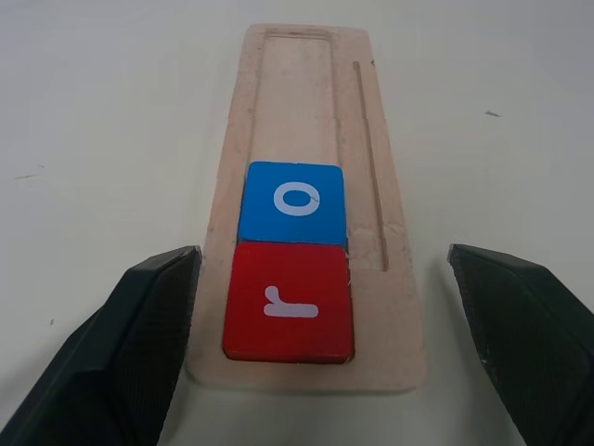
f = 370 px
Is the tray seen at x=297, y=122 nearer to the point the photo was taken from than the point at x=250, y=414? no
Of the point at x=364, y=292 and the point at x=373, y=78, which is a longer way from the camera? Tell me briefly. The point at x=373, y=78.
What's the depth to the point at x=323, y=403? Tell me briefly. 0.090 meters, roughly.
